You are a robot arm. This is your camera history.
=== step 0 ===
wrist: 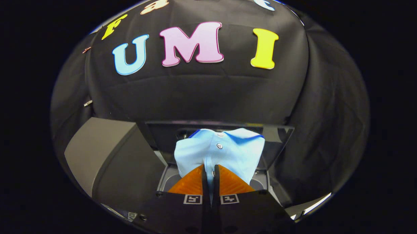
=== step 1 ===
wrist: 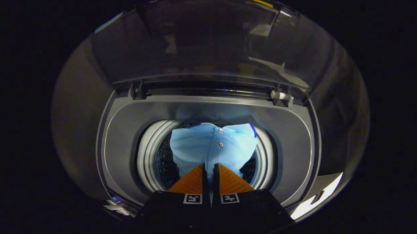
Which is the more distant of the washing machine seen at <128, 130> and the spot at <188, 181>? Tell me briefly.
The washing machine seen at <128, 130> lies farther out.
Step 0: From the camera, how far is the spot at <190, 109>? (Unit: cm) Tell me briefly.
Somewhere near 71.7 cm.
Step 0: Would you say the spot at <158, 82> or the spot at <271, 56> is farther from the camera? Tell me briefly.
That's the spot at <158, 82>.
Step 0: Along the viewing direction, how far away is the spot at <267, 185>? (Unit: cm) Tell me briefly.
24.3 cm from the camera.
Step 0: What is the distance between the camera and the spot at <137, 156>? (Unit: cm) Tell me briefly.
The depth is 25.9 cm.
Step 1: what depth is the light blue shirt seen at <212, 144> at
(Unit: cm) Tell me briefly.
14.0 cm, roughly.
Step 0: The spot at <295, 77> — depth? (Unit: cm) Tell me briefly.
Somewhere near 49.0 cm.
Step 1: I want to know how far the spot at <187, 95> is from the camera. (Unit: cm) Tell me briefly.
It's about 14.8 cm away.
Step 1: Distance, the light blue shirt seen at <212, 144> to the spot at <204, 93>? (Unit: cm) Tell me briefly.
Straight line: 8.1 cm.
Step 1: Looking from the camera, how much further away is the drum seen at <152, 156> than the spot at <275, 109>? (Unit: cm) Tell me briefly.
About 3.5 cm further away.
